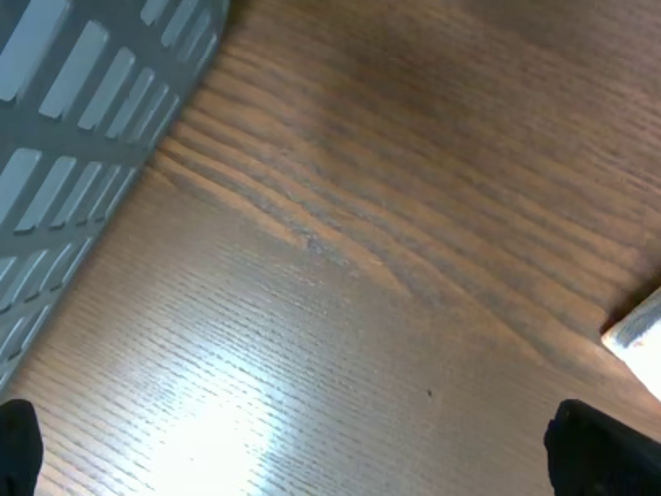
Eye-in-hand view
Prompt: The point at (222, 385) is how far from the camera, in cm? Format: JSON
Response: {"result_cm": 27.9}

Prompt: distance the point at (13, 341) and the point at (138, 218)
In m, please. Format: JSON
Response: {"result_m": 0.088}

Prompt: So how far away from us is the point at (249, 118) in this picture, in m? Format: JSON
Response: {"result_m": 0.274}

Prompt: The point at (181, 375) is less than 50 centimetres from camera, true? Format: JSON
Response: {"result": true}

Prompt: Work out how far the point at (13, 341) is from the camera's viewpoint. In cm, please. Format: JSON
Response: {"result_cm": 22.0}

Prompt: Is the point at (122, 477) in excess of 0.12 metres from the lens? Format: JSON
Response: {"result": true}

